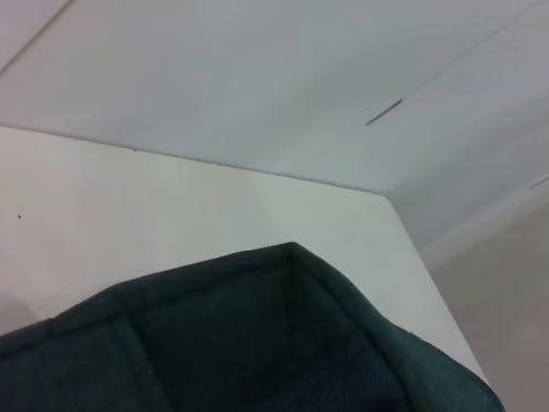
depth of point [412, 262]
Round it. 0.89 m
depth of point [508, 363]
Round it. 1.49 m
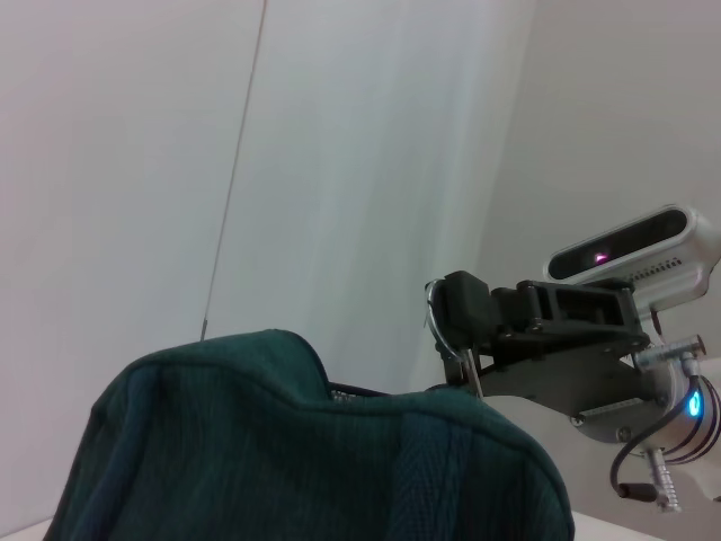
depth of point [328, 229]
Round it. 0.79 m
depth of point [95, 53]
Round it. 0.44 m
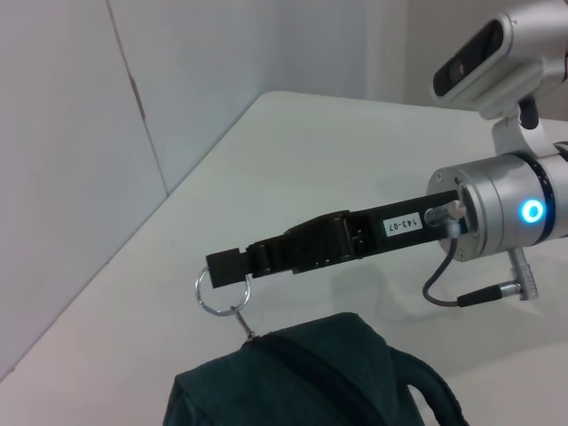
depth of point [550, 348]
Round it. 0.42 m
depth of point [28, 55]
Round it. 0.40 m
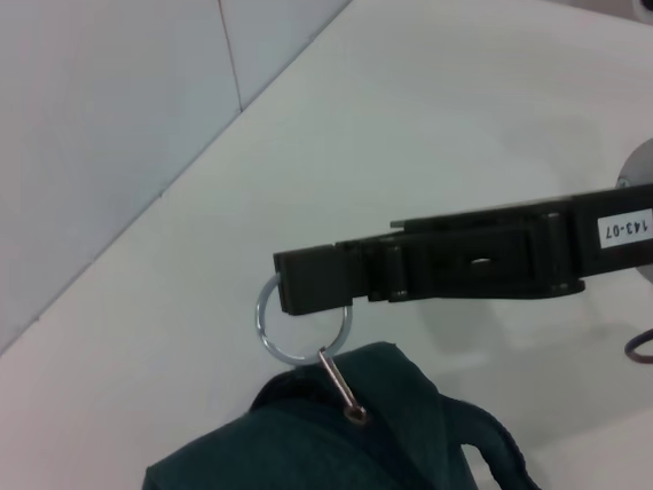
depth of point [372, 112]
Round it. 0.58 m
depth of point [555, 70]
Round it. 0.60 m
